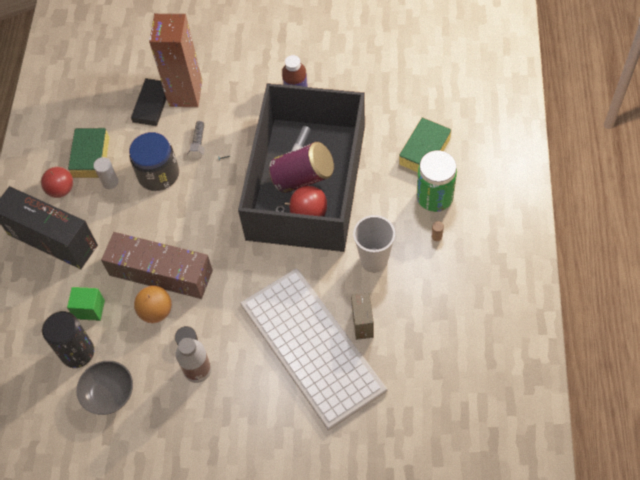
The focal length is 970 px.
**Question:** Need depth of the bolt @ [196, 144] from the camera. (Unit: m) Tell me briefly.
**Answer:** 2.01 metres, roughly.

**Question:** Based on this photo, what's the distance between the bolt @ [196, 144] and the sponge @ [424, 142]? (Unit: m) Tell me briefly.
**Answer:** Roughly 0.47 metres.

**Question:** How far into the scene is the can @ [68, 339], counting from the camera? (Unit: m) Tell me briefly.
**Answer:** 1.72 metres.

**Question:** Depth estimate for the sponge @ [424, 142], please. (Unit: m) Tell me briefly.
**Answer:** Its depth is about 1.98 metres.

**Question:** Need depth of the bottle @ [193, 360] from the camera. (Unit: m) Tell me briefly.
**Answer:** 1.72 metres or so.

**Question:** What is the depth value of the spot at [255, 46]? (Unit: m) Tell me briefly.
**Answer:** 2.16 metres from the camera.

